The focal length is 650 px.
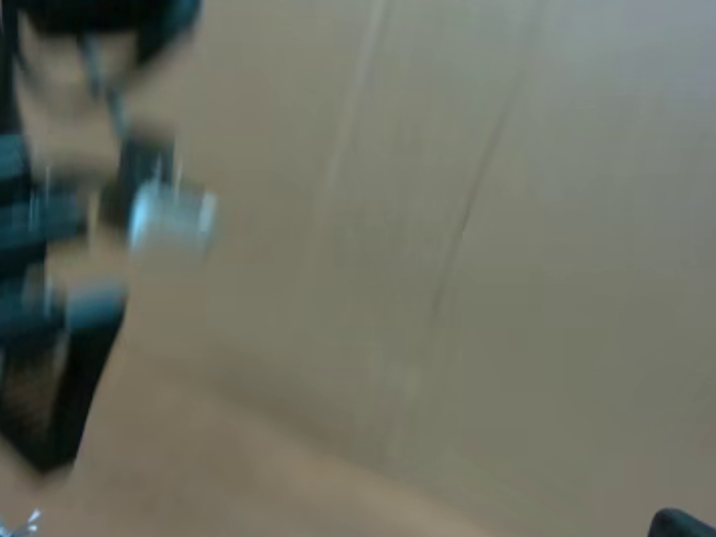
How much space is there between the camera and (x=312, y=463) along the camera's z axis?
0.629m

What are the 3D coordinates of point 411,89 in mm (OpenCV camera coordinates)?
(46, -159, 592)

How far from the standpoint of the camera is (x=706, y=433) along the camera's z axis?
54.0cm

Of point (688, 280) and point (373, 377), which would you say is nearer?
point (688, 280)

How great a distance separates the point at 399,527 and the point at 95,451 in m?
0.277

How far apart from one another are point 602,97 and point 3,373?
0.482 m

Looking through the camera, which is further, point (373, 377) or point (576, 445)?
point (373, 377)

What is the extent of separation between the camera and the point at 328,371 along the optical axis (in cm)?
66.7

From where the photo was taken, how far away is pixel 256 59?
64.6 cm

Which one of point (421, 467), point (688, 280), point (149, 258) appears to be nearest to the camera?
point (688, 280)

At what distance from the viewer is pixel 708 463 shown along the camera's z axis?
54.3 centimetres

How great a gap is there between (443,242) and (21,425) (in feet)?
1.431

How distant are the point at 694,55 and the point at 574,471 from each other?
35.6 centimetres

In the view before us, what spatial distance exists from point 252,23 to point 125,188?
42.4 centimetres

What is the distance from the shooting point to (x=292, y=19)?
626 mm

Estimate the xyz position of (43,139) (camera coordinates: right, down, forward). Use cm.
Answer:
(-37.8, -15.4, 77.1)

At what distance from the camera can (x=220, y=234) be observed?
0.692 meters

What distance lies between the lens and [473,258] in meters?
0.593

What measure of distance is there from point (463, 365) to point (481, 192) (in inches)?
6.29

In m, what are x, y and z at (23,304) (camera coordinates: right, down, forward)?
(-0.108, 0.012, 0.205)

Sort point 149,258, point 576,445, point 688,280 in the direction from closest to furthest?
1. point 688,280
2. point 576,445
3. point 149,258

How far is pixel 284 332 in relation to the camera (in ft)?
2.232
